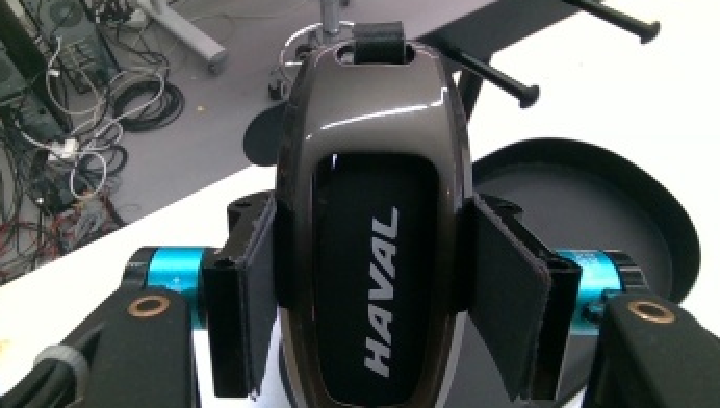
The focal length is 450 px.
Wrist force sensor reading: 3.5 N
> Where along the depth axis is the point located at <371, 259>, counting from the camera?
8.4 cm
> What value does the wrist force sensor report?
The wrist force sensor reports 3.5 N.
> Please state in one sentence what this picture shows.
A robotic gripper with dark padded jaws holds a glossy object above a white table, with cables and equipment on the floor in the background.
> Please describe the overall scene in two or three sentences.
A gripper with black fingers and bright blue joints is positioned around a glossy, dark brownish-grey object with a lettered black panel. A round black pan or tray rests on the white surface behind it. On the grey floor to the left, there are computer equipment and a tangle of cables.
> What is the distance between the camera and the point at <48, 123>?
124.9 cm
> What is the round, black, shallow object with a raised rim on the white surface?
A round black pan or tray.
